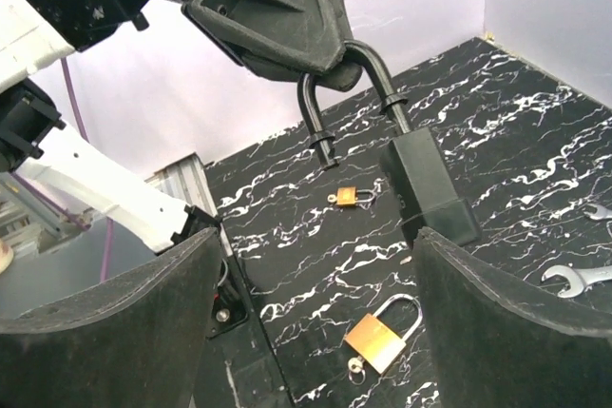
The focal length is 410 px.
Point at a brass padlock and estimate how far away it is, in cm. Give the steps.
Pixel: (372, 339)
Opposite edges: (362, 318), (399, 355)
Apparent size = sqrt((399 - 362)^2 + (355 - 318)^2) = 52 px
True size ≈ 6.5 cm
Depth = focal length * true size / apparent size = 410 * 6.5 / 52 = 51.2 cm
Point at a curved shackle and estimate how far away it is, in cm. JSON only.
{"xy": [396, 298], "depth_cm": 58.0}
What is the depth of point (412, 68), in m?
0.933
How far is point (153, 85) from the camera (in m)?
0.759
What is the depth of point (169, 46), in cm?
72.6
